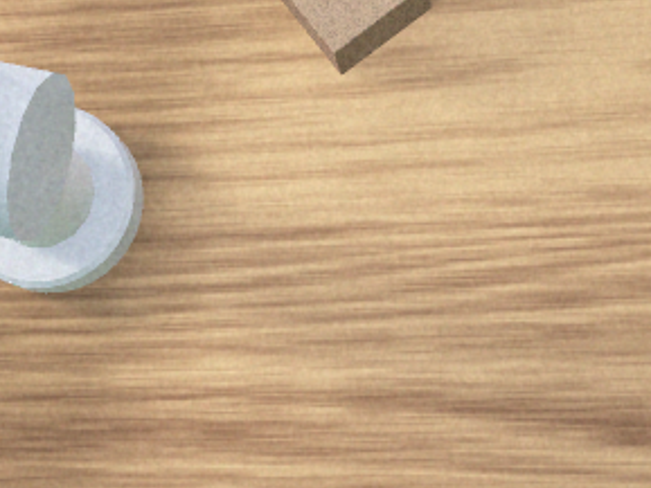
* **the point at [525, 235] distance to camera:** 957 mm.
* **the point at [235, 3] distance to camera:** 1005 mm.
* **the point at [631, 250] distance to camera:** 948 mm.
* **the point at [595, 383] distance to camera:** 937 mm.
* **the point at [212, 7] distance to camera:** 1007 mm.
* **the point at [627, 199] distance to camera:** 954 mm.
* **camera depth of the point at [55, 275]:** 950 mm.
